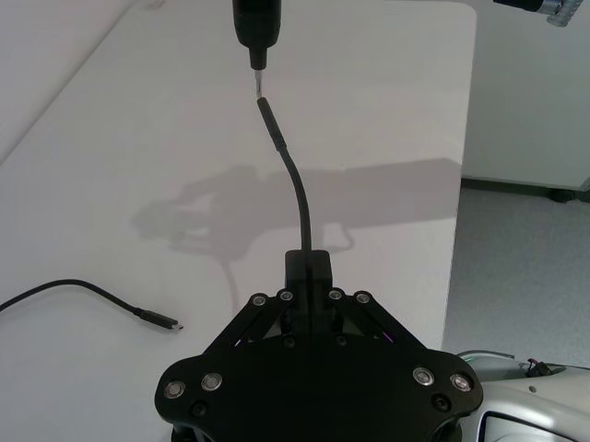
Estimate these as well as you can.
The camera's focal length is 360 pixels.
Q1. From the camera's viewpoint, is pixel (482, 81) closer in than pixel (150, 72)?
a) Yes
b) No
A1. b

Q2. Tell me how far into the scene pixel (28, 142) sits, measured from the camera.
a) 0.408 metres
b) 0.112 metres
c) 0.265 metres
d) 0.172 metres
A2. a

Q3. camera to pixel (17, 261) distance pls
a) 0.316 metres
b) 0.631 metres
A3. a

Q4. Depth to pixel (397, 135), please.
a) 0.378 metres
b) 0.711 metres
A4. a

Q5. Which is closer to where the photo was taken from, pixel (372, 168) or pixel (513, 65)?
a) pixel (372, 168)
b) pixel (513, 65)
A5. a

